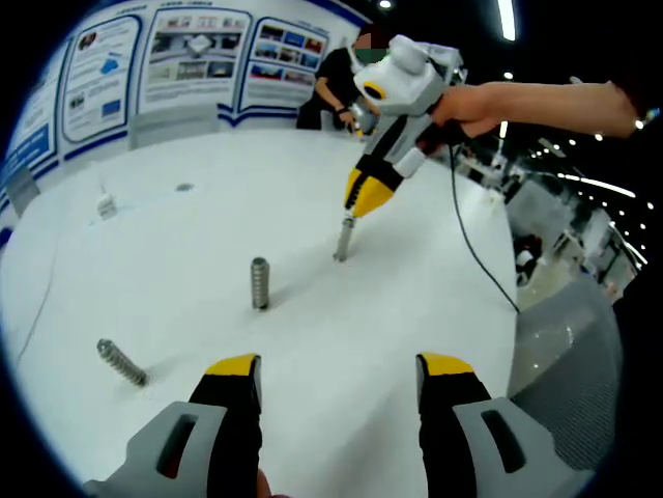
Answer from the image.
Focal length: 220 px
| excess range of the spot at (393, 213) relative to the spot at (181, 224) | 179 mm |
| depth gap the spring @ (344, 240) vs the spot at (153, 322) | 114 mm |
| depth to the pin mid-table @ (259, 283) | 174 mm |
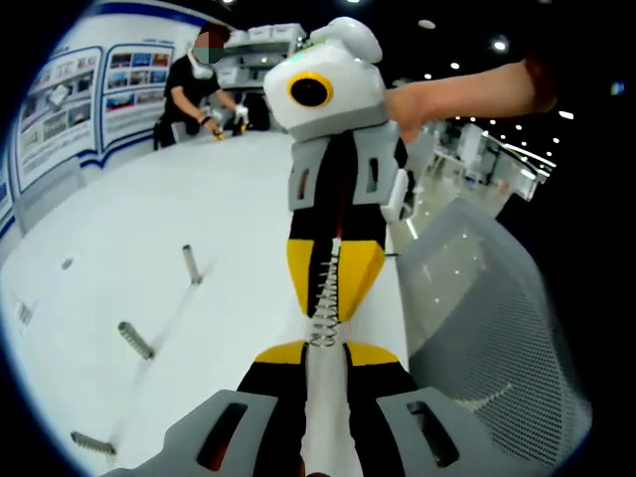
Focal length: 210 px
| excess range of the spot at (192, 286) relative to the spring @ (322, 297) | 111 mm |
| depth gap the spot at (428, 141) vs the spot at (160, 189) | 578 mm |
| depth to the spot at (219, 344) | 182 mm |
